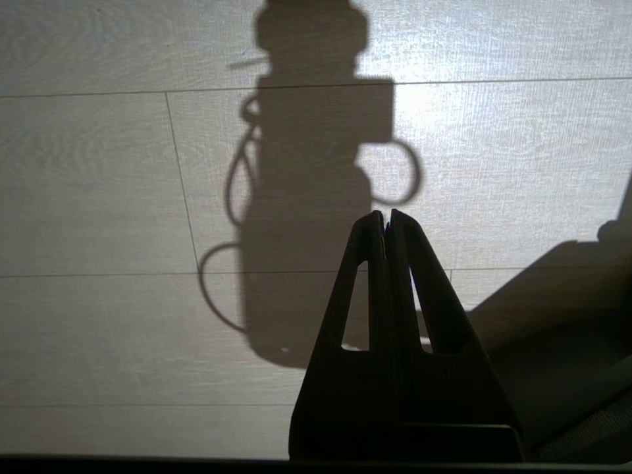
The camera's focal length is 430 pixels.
Prompt: depth from camera for the floor located at (56,198)
In centimetres, please. Don't guess: give "missing" if it isn't shown.
Response: 47.9

Prompt: The spot at pixel (62,362) to the spot at pixel (302,211), how far? In centimetres, please.
Response: 38.0

